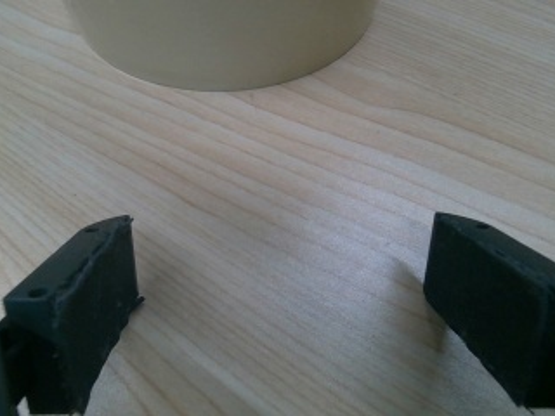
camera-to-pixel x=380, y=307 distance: 0.10 m
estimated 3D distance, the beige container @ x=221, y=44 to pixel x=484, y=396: 0.12 m
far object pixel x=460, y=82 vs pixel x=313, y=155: pixel x=460, y=82
